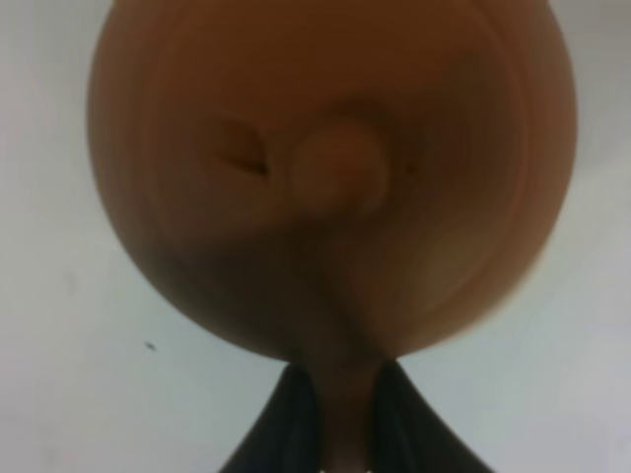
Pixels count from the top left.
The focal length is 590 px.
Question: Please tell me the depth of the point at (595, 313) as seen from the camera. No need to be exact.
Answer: Roughly 22 centimetres.

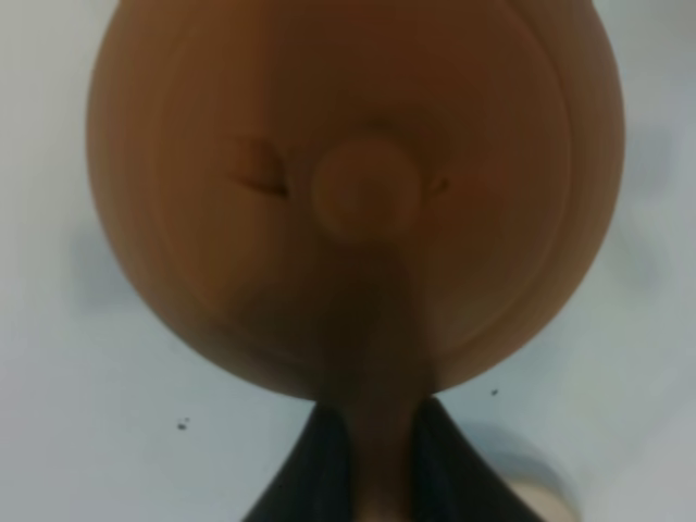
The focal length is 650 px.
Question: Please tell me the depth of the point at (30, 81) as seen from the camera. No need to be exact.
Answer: Roughly 17 centimetres.

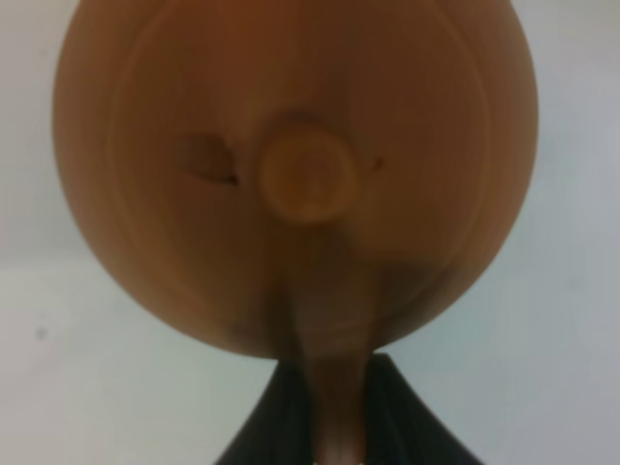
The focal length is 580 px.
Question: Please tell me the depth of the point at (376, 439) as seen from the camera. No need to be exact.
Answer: Roughly 10 centimetres.

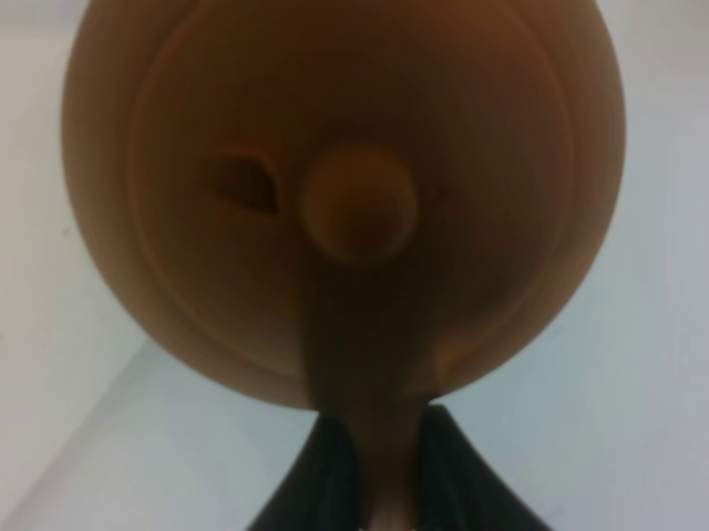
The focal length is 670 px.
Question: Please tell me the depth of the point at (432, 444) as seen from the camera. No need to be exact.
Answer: Roughly 10 centimetres.

